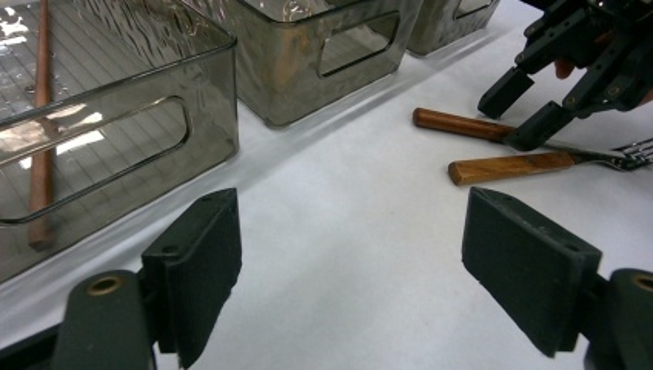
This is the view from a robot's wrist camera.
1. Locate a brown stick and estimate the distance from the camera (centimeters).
(42, 122), 12 centimetres
